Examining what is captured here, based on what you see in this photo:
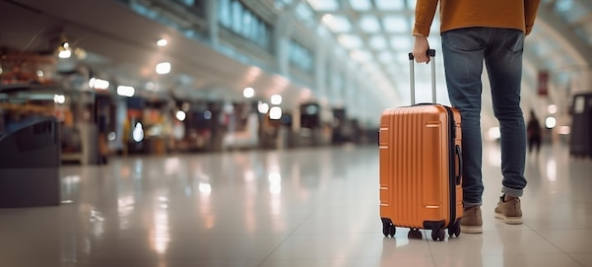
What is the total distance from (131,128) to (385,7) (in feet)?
45.9

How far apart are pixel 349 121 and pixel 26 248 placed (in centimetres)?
5451

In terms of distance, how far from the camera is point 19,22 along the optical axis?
7159mm

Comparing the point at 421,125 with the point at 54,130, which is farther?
the point at 54,130

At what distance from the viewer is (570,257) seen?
287 cm

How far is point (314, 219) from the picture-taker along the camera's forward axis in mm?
4700

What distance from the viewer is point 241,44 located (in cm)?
2184

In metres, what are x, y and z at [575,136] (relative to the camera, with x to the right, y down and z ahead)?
(7.75, 0.08, 16.53)

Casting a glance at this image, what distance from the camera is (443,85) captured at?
4.34 m

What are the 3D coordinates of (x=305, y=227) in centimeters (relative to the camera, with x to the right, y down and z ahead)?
(7, 66, 425)

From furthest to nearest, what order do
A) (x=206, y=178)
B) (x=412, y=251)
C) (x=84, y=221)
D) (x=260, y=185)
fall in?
(x=206, y=178), (x=260, y=185), (x=84, y=221), (x=412, y=251)

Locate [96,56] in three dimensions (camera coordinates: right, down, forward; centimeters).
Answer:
(-460, -177, 1376)

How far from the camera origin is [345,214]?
499 cm

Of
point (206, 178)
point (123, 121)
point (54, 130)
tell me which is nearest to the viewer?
point (54, 130)

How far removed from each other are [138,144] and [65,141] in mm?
9567

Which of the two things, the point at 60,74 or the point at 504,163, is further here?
the point at 60,74

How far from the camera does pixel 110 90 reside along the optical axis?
16659 mm

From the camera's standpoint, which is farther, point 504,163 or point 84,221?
point 84,221

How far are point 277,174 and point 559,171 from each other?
200 inches

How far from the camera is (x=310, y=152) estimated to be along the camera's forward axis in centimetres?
3275

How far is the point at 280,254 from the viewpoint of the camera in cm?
317

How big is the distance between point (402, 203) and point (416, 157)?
11.5 inches

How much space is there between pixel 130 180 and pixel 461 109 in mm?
7710
